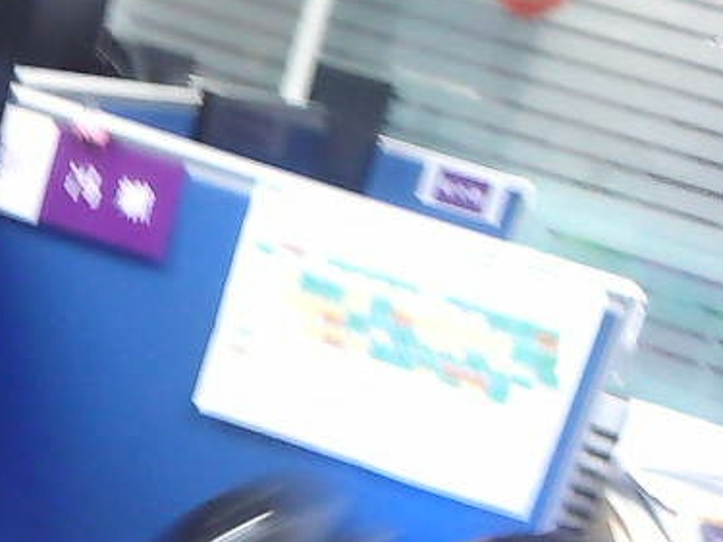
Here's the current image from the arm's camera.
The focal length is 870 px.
The depth gap between the spot at (x=155, y=176) and the farther spot at (x=685, y=201) is 0.9 metres.
In this image, the depth of the spot at (x=74, y=363) is roughly 0.7 metres.
The vector from the spot at (x=702, y=242) to the spot at (x=604, y=182) has a length of 0.2 metres.
